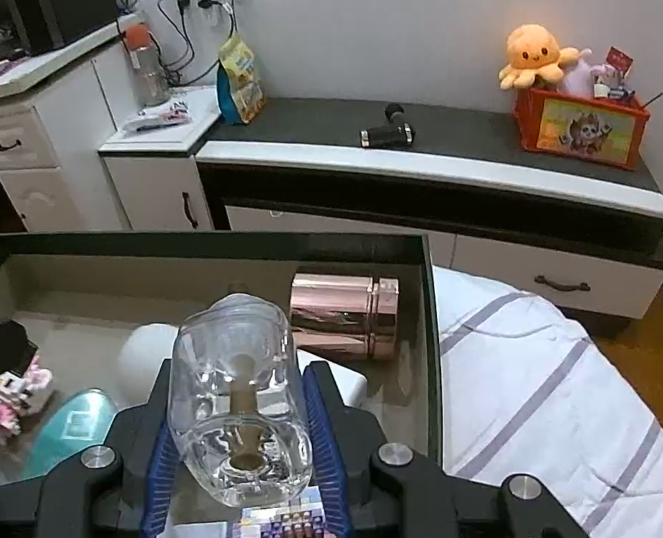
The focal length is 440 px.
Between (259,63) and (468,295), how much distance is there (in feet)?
3.74

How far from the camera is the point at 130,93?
3.732 feet

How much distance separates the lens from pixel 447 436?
0.645 feet

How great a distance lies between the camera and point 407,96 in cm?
116.0

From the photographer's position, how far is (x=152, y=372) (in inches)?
5.98

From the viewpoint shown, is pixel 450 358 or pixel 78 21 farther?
pixel 78 21

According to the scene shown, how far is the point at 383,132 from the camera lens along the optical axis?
970mm

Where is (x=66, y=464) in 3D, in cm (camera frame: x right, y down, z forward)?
(-4.6, 3.6, 6.4)

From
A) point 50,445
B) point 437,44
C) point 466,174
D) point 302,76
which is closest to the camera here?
point 50,445

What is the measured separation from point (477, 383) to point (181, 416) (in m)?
0.17

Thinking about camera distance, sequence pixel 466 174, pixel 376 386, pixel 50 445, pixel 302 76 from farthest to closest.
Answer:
pixel 302 76 > pixel 466 174 > pixel 376 386 > pixel 50 445

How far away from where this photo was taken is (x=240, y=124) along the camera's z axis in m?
1.12

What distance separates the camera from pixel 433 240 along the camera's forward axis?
100.7 cm

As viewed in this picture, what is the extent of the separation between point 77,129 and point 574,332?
1.14m

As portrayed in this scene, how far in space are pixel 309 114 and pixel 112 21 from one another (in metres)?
0.65

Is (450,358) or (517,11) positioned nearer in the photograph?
(450,358)

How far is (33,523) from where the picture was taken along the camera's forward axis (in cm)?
5.3

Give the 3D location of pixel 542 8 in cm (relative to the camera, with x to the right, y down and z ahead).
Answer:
(57.4, -64.0, 89.9)

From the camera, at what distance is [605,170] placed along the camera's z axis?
35.44 inches

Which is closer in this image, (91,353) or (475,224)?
(91,353)

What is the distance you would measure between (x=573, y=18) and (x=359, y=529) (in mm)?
1243

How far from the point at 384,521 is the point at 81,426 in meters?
0.15

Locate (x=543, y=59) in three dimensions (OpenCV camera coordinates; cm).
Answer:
(49.9, -45.4, 83.6)
